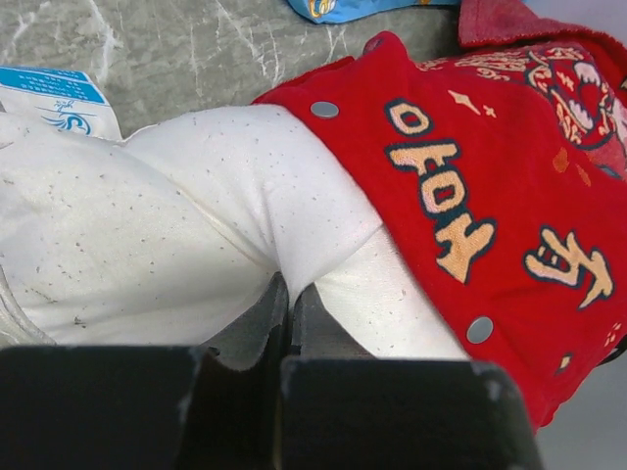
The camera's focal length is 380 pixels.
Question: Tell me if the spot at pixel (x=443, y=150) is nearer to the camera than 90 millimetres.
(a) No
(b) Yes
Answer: (a)

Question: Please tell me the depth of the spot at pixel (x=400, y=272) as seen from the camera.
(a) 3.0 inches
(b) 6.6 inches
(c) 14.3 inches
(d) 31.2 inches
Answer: (b)

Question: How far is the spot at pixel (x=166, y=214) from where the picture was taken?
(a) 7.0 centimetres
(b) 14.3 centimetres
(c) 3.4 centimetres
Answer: (b)

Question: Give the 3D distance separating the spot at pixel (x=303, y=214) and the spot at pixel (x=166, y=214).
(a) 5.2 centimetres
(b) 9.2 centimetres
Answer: (a)

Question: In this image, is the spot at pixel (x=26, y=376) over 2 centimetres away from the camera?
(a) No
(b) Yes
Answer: (b)

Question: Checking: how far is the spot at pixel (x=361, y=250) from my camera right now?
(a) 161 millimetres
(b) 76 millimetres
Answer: (a)

